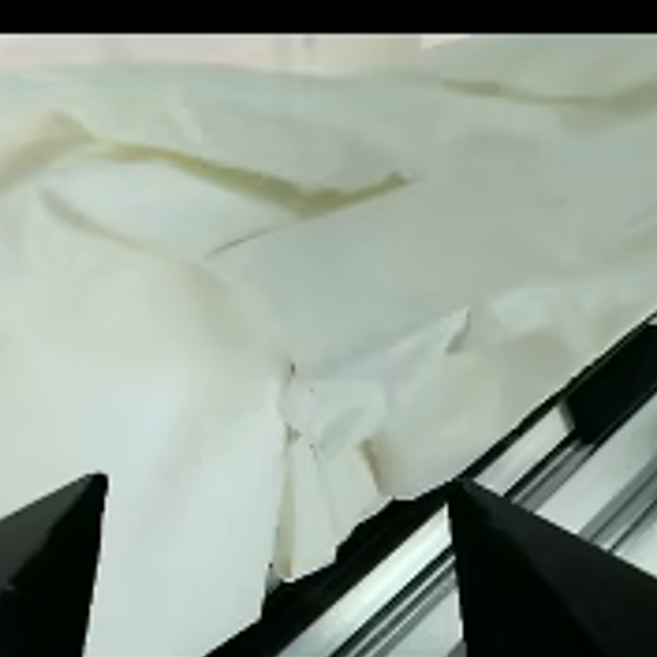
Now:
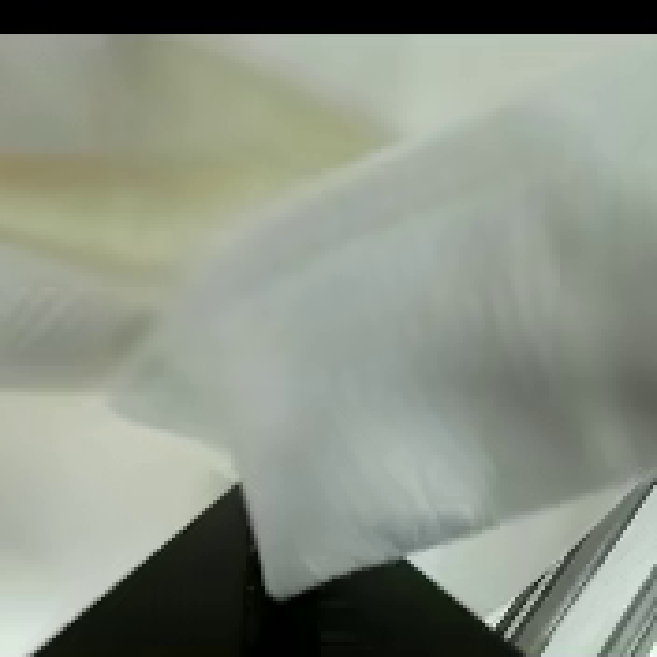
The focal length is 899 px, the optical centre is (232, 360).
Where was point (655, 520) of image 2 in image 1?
[590, 490]
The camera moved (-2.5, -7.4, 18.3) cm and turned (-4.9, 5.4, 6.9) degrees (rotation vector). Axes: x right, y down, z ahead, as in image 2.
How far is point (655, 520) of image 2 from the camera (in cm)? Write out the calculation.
Same point in image 1: (590, 490)
Lens distortion: small
Without the rotation = (590, 490) rotated by (4.9, -5.4, -6.9) degrees = (501, 372)
Shift in x = 501 - 655 = -154 px
Pixels from centre = 501 - 232 = 269 px
Depth = (focal length × move right - pixels from centre × move ahead) / shift = (899 × (-2.5) - 269 × 18.3) / (-154) = (-2247.5 - 4922.7) / (-154) = -7170.2 / (-154) = 46.6 cm
